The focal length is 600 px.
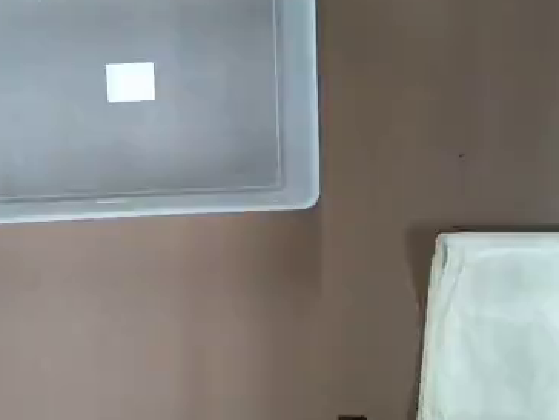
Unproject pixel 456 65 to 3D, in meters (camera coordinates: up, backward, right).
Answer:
(0.140, -0.610, 0.169)

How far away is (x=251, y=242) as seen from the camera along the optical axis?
1.931 ft

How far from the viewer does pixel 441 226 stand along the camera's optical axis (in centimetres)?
61.9

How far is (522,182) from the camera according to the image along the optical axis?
2.062ft

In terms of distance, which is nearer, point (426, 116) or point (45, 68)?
point (45, 68)

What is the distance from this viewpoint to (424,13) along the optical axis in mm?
602

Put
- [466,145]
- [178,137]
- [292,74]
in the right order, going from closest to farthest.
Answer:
[292,74], [178,137], [466,145]

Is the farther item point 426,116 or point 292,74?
point 426,116

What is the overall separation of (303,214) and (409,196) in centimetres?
10.7

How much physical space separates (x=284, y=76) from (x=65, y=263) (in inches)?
10.87

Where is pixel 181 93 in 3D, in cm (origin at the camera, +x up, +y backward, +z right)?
(11.2, -57.1, -9.5)

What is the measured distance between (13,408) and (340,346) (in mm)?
335

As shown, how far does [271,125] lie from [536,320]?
1.072 ft

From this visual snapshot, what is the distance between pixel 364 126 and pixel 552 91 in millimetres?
188

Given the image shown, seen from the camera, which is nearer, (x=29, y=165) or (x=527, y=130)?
(x=29, y=165)

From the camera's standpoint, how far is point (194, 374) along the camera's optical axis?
58.7 cm

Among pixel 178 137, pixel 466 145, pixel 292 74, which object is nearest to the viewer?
pixel 292 74

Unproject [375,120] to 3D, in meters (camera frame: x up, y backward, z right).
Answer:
(0.086, -0.601, 0.091)

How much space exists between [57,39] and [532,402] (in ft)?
1.935

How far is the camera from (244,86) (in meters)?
0.580

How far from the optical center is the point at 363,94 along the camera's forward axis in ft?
1.960

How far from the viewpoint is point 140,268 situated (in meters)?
0.573

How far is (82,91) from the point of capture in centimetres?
55.7
